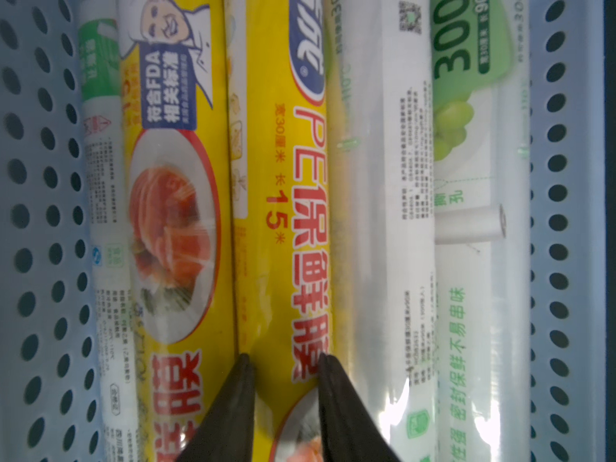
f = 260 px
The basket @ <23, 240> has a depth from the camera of 3 in.
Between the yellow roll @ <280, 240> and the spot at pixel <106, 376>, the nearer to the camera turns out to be the yellow roll @ <280, 240>.
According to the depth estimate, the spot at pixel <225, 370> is 4 in from the camera.
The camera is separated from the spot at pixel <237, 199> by 3 in.
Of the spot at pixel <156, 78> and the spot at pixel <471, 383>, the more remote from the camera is the spot at pixel <471, 383>.
